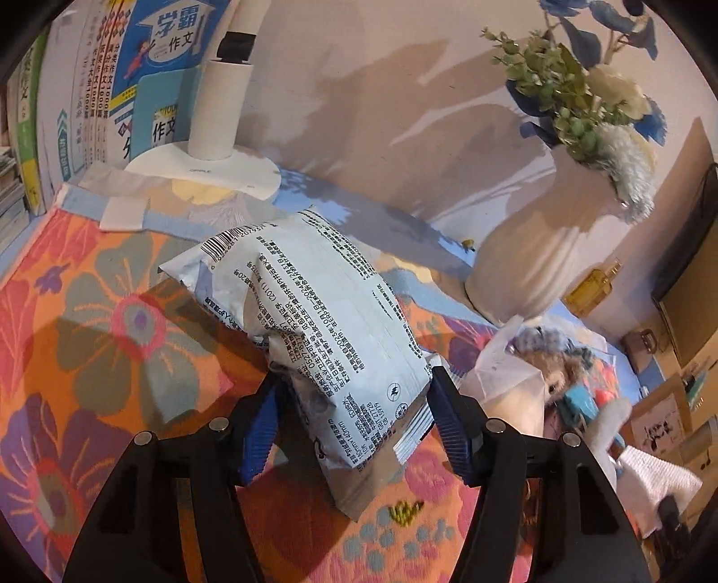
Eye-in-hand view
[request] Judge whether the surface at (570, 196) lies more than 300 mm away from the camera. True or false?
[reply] False
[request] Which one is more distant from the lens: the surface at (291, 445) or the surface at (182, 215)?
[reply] The surface at (182, 215)
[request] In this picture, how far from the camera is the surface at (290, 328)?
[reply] Roughly 85 mm
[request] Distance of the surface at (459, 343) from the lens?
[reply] Roughly 191 mm
